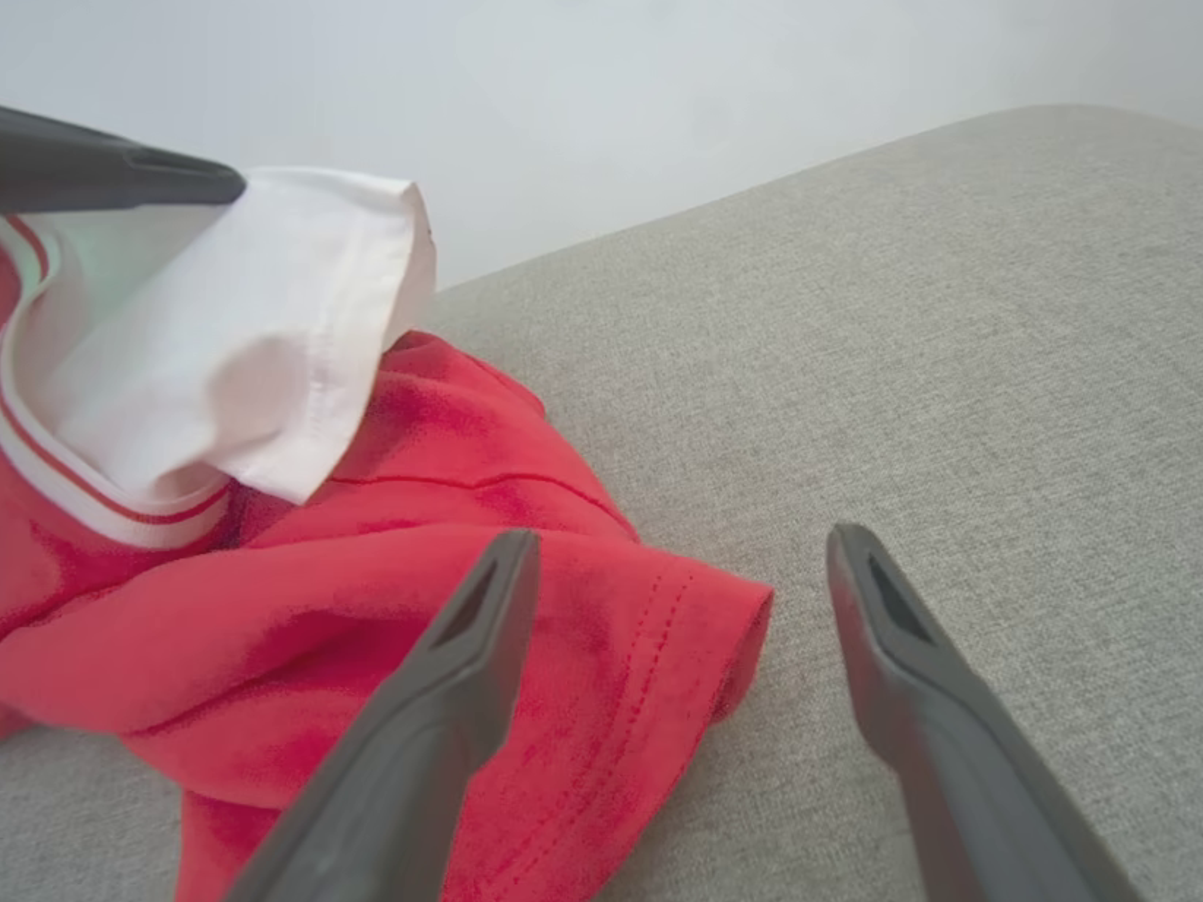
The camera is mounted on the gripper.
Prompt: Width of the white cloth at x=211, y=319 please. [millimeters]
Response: 110 mm

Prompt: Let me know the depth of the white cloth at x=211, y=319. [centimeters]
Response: 20.5 cm

